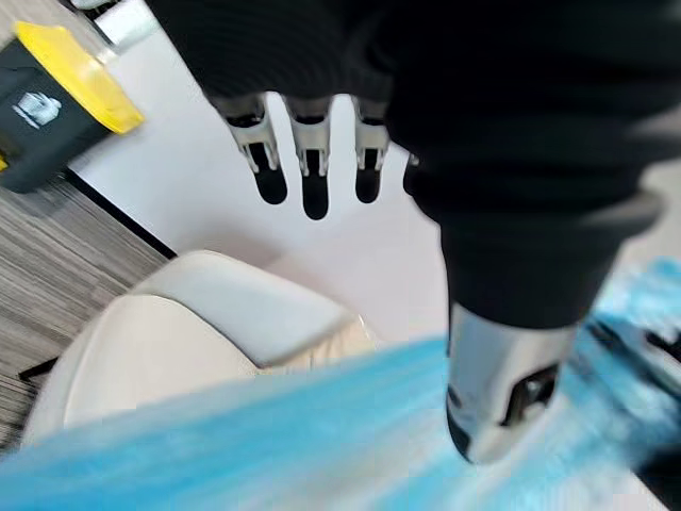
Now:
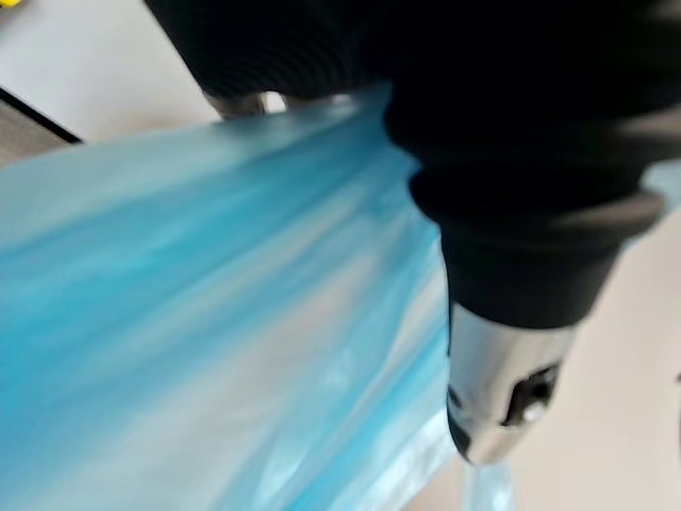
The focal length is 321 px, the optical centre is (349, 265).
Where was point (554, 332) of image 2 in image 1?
on the gripper
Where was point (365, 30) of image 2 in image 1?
on the gripper
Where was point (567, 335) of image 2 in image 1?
on the gripper
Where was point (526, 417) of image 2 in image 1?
on the gripper
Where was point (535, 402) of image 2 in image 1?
on the gripper
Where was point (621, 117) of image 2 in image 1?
on the gripper
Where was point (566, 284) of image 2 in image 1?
on the gripper
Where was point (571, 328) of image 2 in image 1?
on the gripper
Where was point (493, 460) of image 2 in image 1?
on the gripper
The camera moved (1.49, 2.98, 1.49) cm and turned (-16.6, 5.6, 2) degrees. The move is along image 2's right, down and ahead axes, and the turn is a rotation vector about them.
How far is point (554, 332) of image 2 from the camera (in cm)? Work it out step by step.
In image 1: it moves with the camera, so can't triangulate
Depth ≈ 8.4 cm
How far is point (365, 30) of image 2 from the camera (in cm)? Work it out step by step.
In image 1: it moves with the camera, so can't triangulate
Depth ≈ 6.7 cm
